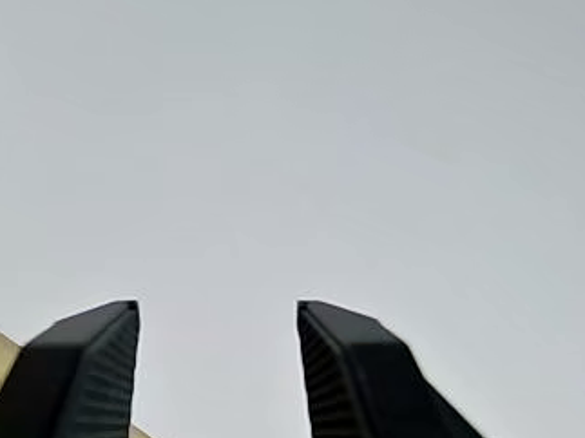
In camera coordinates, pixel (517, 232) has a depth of 76.8 cm.
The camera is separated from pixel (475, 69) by 75.1 cm.
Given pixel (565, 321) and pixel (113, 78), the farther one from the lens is pixel (565, 321).
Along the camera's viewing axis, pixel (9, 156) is 65.7 cm out.
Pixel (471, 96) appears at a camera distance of 75.2 cm.
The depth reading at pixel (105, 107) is 67.4 cm.
